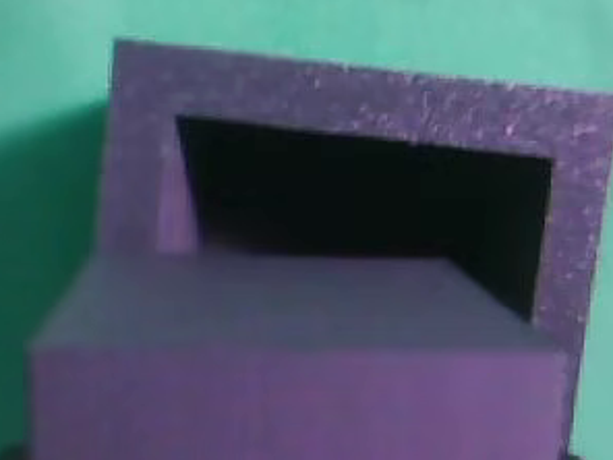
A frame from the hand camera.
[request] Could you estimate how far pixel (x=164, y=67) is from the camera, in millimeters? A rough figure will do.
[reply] about 160 mm
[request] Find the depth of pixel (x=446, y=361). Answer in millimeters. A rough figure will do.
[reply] about 99 mm
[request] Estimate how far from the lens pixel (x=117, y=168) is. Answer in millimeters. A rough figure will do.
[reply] about 163 mm
